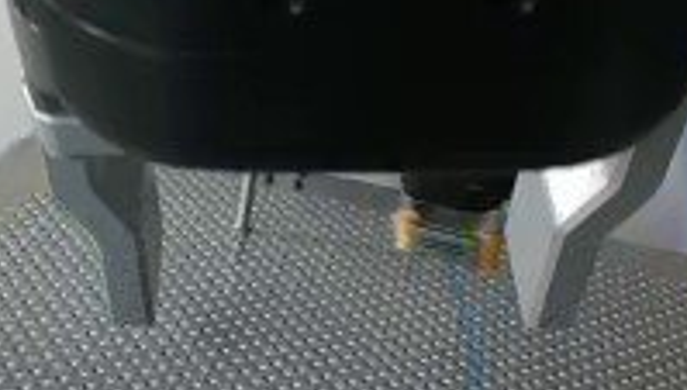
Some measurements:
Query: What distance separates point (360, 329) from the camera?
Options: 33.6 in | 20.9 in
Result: 33.6 in
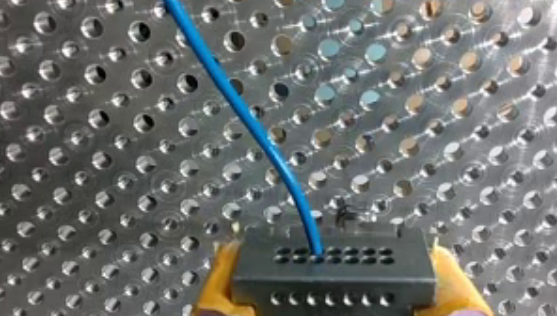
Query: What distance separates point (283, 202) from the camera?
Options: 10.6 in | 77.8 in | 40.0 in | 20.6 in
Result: 10.6 in
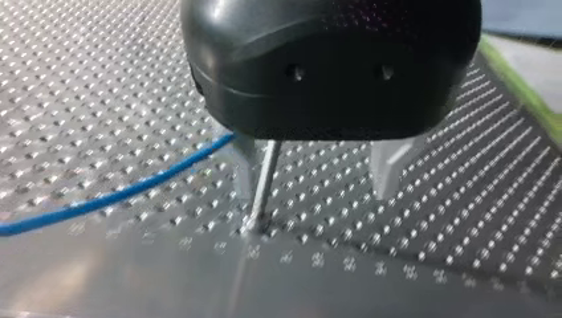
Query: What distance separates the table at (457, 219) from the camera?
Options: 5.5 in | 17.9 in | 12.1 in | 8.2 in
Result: 12.1 in
